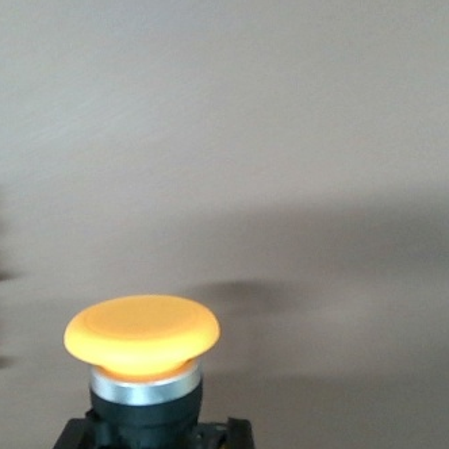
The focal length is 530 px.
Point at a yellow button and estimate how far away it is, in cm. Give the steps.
Location: (139, 337)
Endpoints: (64, 337), (218, 337)
Size in the image = 218 − 64 = 154 px
Real size ≈ 3.7 cm
Distance = focal length × real size / size in the image = 530 × 3.7 / 154 = 12.7 cm
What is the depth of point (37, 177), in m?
0.204
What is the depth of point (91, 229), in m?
0.205
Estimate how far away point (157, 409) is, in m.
0.122
